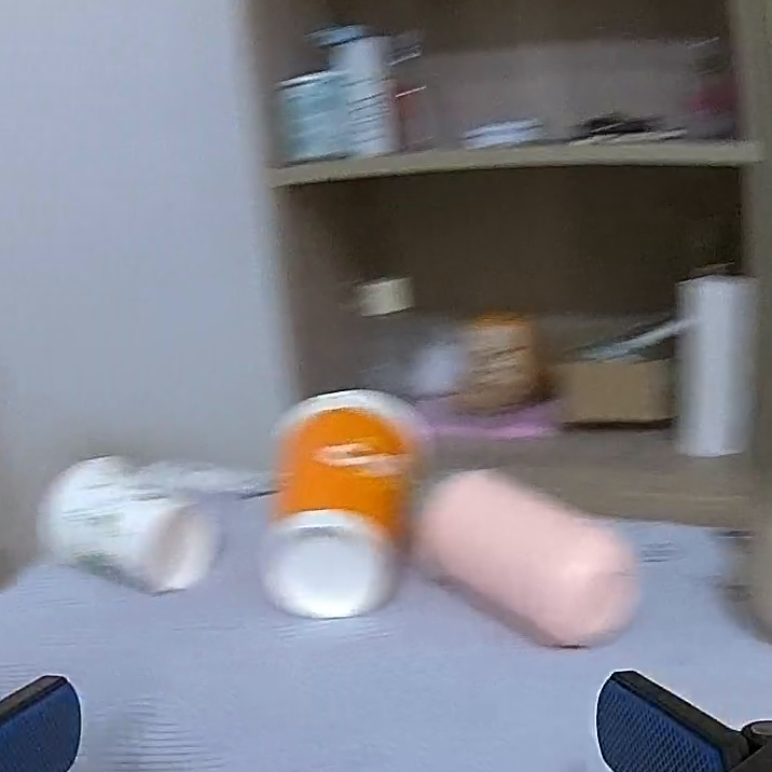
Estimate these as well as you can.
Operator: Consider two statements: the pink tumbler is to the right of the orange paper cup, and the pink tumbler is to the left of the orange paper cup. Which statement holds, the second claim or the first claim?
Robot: the first claim
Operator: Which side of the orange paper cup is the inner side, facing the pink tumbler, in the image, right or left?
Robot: right
